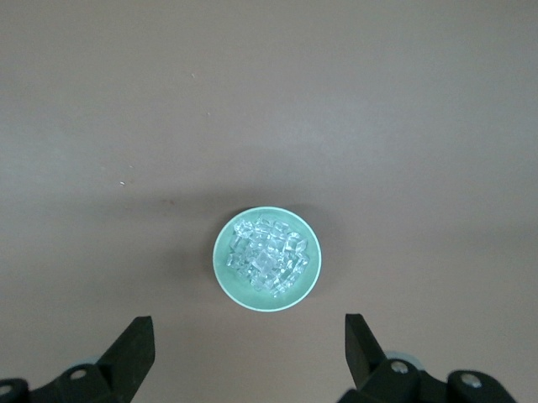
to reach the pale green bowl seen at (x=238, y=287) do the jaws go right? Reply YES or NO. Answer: NO
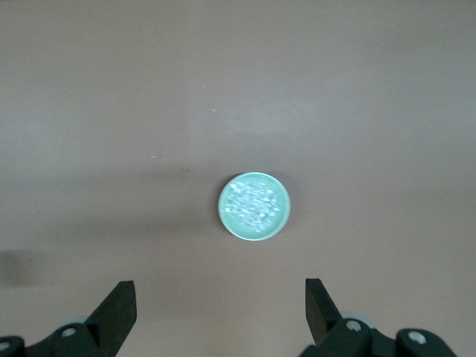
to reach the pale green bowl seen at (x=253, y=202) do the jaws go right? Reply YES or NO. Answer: YES
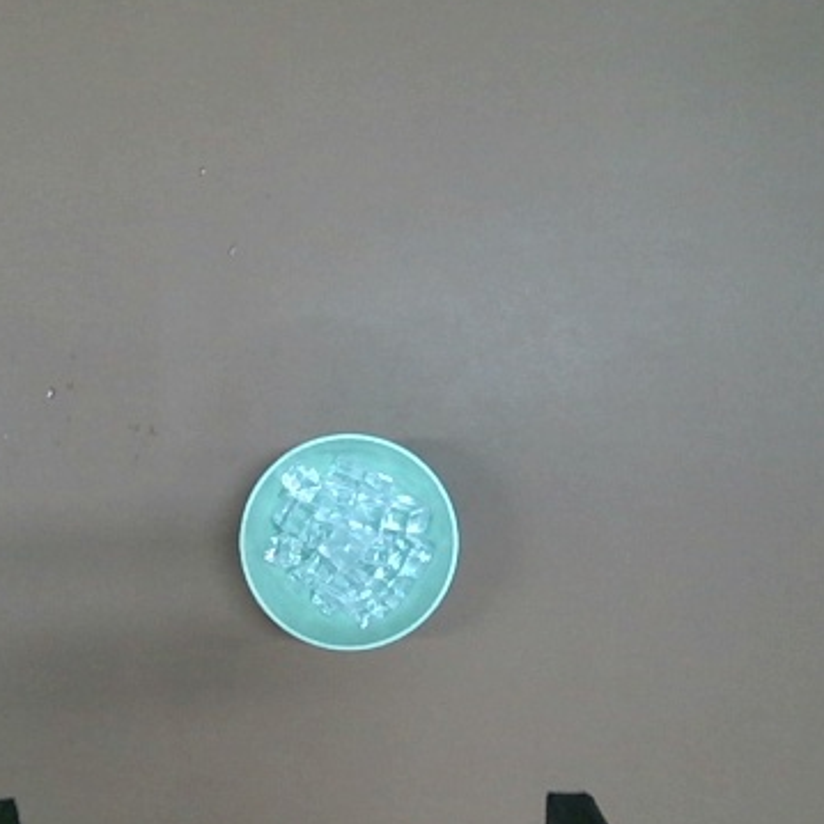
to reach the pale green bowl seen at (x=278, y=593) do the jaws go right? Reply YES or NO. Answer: NO
